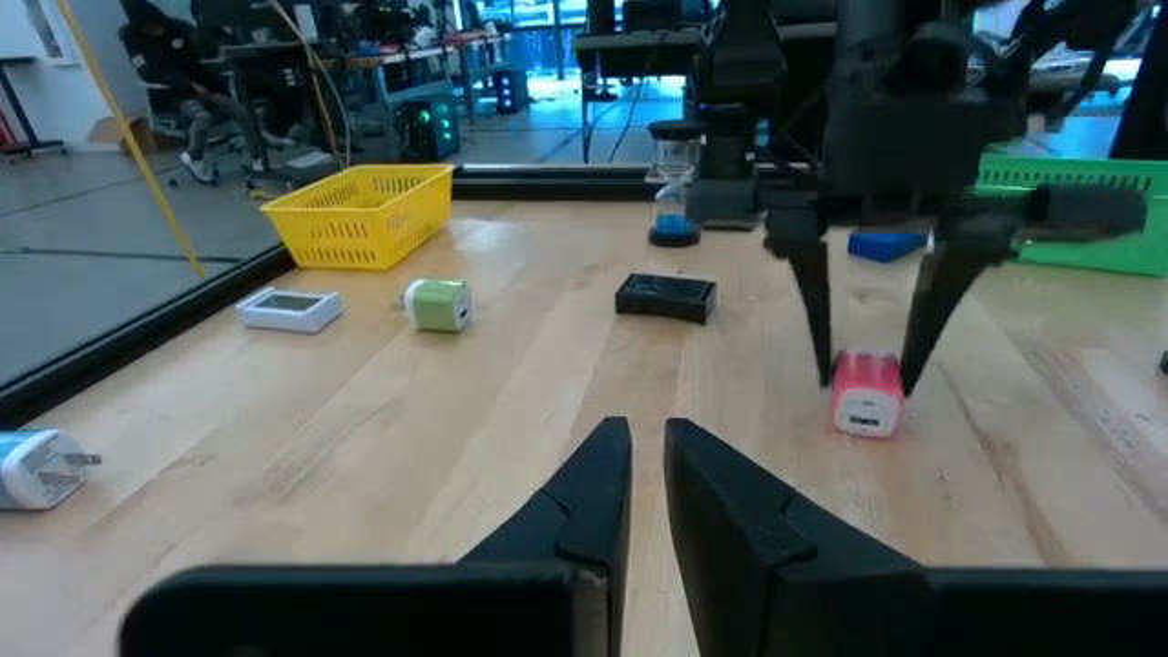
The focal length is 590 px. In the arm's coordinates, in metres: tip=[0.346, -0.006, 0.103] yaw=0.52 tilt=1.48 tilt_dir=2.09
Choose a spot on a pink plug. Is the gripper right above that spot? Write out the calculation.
Pink plug: at (865, 384)
Spot straight below the gripper: below the picture
Error right in the picture: about 0.110 m
Error up in the picture: about 0.138 m
Picture right, in the arm's axes = (cos(yaw), sin(yaw)) = (cos(0.52), sin(0.52)) = (0.868, 0.497)
Picture up, in the arm's axes = (-sin(yaw), cos(yaw)) = (-0.497, 0.868)
Move = error right * picture right + error up * picture up = 0.110 * (0.868, 0.497) + 0.138 * (-0.497, 0.868) = (0.027, 0.174) m
Target = tip + move = (0.346, -0.006) + (0.027, 0.174) = (0.373, 0.168) m
Distance to move = sqrt(0.027^2 + 0.174^2) = 0.176 m
Lined up (within 0.02 m)? 0.176 >= 0.02, so no
